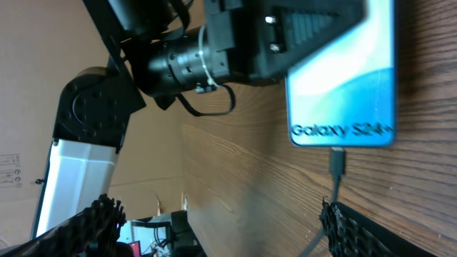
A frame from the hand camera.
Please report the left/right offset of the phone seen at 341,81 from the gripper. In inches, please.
Taken left-right from the claw, the phone seen at 341,81 is located 3 inches to the right.
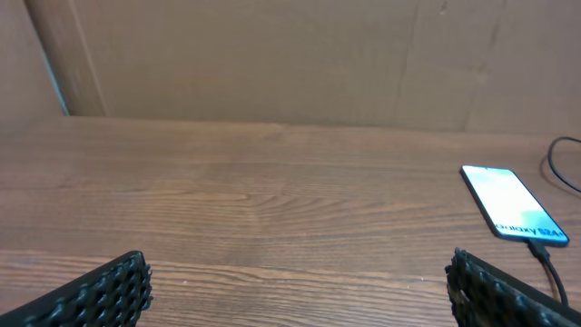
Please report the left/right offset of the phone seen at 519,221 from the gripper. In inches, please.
Taken left-right from the claw, the phone seen at 519,221 is located 11 inches to the right.
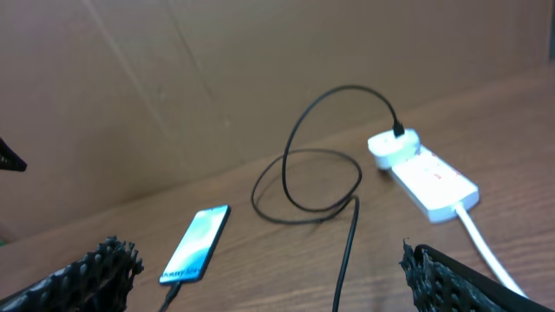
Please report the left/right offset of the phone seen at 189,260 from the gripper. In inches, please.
Taken left-right from the claw, the phone seen at 189,260 is located 5 inches to the left.
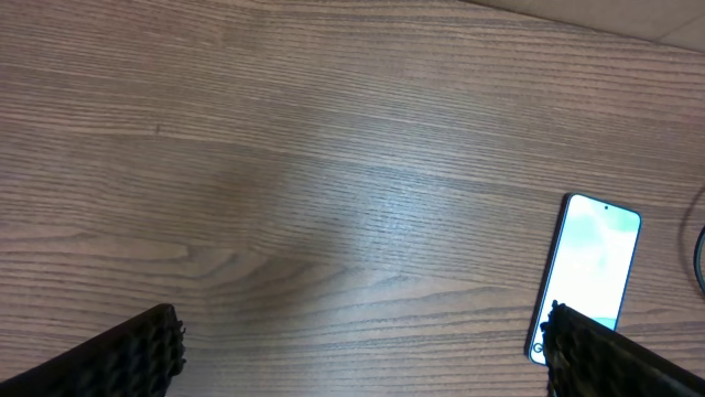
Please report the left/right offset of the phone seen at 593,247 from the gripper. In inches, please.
Taken left-right from the claw, the phone seen at 593,247 is located 9 inches to the right.
